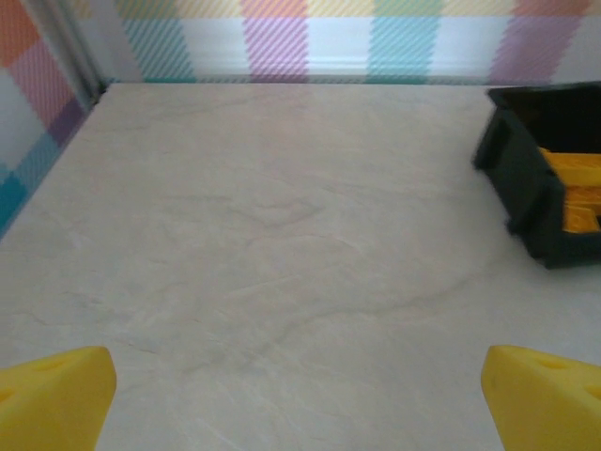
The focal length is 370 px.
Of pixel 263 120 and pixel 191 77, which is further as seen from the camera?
pixel 191 77

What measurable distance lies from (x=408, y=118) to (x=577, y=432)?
0.45 m

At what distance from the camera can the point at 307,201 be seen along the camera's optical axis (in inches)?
15.29

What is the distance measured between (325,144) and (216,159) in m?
0.13

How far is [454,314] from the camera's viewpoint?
30.4cm

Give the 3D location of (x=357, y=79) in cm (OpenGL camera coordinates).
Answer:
(9.3, 22.0, -54.7)

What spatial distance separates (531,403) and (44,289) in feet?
1.25

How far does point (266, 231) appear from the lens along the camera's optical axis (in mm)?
366

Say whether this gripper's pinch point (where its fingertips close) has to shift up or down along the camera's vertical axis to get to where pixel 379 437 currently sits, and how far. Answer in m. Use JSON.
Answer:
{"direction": "down", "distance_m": 0.109}

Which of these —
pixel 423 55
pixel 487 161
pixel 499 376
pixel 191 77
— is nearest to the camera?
pixel 499 376

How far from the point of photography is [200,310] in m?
0.32

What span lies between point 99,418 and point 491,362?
0.10 m

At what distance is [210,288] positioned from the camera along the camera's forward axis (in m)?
0.33

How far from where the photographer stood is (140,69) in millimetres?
565

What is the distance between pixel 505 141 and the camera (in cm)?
35.0

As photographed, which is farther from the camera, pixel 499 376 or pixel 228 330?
pixel 228 330

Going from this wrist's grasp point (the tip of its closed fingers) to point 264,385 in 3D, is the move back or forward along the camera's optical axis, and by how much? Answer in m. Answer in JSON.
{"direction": "forward", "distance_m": 0.183}

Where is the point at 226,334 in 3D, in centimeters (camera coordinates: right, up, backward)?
(-5.6, -8.8, -30.1)

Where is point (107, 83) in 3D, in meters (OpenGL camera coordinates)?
(-0.301, 0.230, -0.586)

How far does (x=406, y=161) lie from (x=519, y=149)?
0.12 m

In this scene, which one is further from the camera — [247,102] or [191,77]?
[191,77]

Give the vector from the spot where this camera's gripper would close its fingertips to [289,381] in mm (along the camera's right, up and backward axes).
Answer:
(-5, -81, -183)

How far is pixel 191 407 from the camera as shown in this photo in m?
0.27

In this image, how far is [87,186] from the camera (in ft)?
1.36

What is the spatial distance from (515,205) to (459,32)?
28.1 centimetres

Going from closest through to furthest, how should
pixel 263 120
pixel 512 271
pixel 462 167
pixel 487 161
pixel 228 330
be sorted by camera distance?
pixel 228 330, pixel 512 271, pixel 487 161, pixel 462 167, pixel 263 120

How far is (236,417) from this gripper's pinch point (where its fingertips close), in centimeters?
20.2
